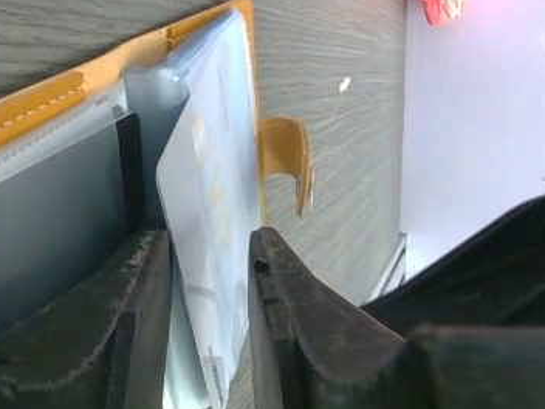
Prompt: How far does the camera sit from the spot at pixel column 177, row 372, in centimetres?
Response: Approximately 16.0 cm.

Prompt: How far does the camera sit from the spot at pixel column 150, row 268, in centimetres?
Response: Approximately 11.6 cm.

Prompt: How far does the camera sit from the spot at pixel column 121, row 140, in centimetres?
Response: Approximately 13.6 cm.

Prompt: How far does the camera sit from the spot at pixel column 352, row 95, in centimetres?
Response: Approximately 40.5 cm.

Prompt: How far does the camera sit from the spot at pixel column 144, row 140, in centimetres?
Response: Approximately 14.2 cm.

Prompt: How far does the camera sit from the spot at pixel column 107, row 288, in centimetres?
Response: Approximately 10.3 cm.

